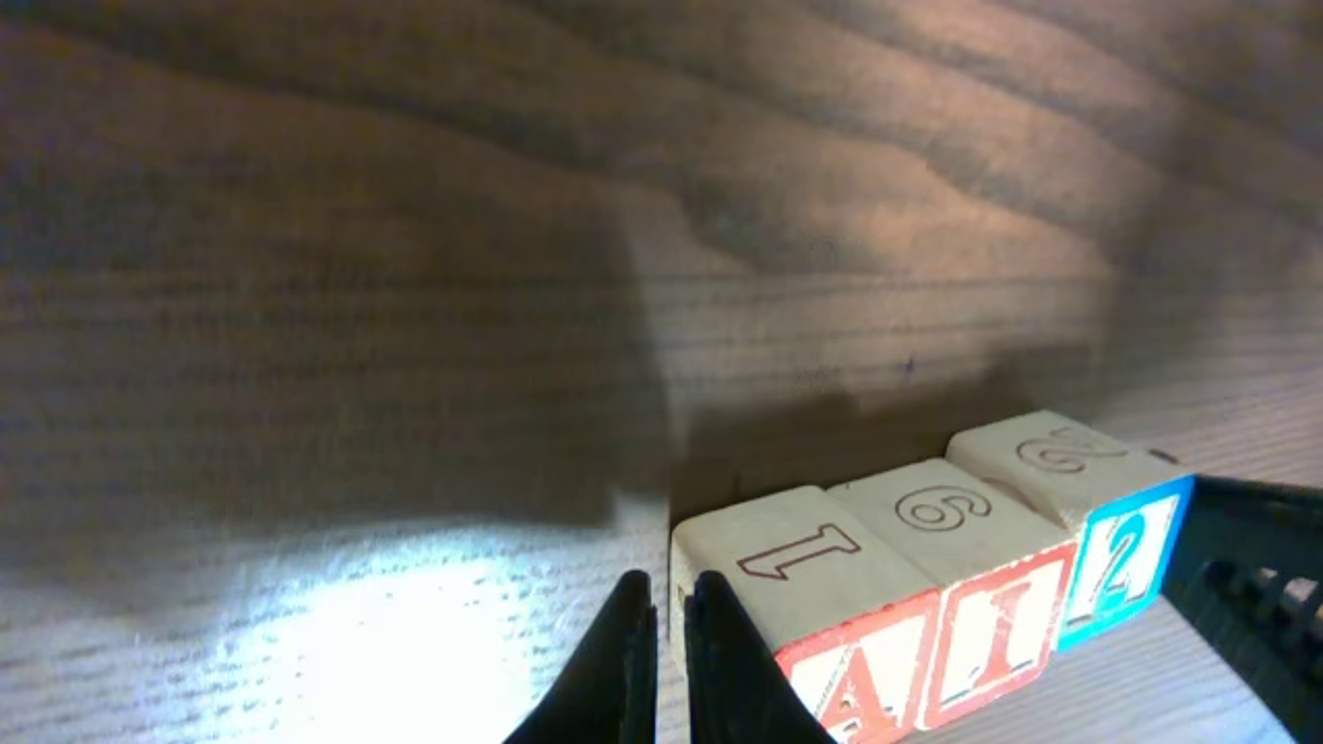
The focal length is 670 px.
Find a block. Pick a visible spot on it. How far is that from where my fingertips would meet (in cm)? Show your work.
Where the fingertips would meet: pixel (659, 610), depth ≈ 9.5 cm
Block: pixel (1096, 484), depth ≈ 11.5 cm
Ahead = object depth - fingertip depth = 11.5 - 9.5 = 2.0 cm
Right of the fingertips ≈ 7.5 cm
Down from the fingertips ≈ -1.4 cm
Straight-line distance = sqrt(ahead^2 + right^2 + down^2) = sqrt(2.0^2 + 7.5^2 + (-1.4)^2) = 7.9 cm
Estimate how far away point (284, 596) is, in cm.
8.8
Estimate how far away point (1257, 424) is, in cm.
18.7
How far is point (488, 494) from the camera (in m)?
0.095
